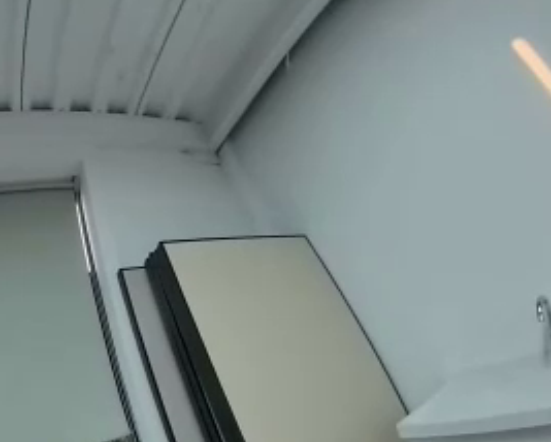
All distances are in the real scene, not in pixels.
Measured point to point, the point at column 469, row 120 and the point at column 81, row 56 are 191 cm apart.
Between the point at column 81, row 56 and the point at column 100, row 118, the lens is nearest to the point at column 81, row 56.
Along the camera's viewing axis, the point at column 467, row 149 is 130 cm out.
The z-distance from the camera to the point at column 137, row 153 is 204 cm.
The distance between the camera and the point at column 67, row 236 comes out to 165 cm.
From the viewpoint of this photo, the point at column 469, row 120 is 130 cm away.
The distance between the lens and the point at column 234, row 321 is 121 cm.
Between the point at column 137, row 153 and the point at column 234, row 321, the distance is 142 cm.
